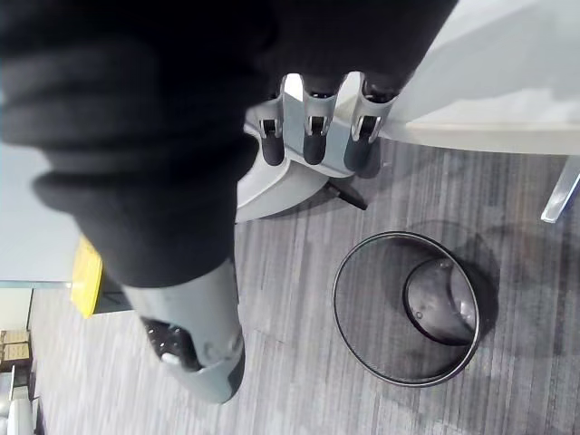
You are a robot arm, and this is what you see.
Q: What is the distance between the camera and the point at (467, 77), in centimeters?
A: 10.9
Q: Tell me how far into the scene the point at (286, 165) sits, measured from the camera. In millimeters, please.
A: 515
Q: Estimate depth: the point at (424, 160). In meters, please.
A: 0.642
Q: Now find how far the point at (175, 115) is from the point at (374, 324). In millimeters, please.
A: 717
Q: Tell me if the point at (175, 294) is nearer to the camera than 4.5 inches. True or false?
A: true
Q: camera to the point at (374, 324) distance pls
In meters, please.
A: 0.666
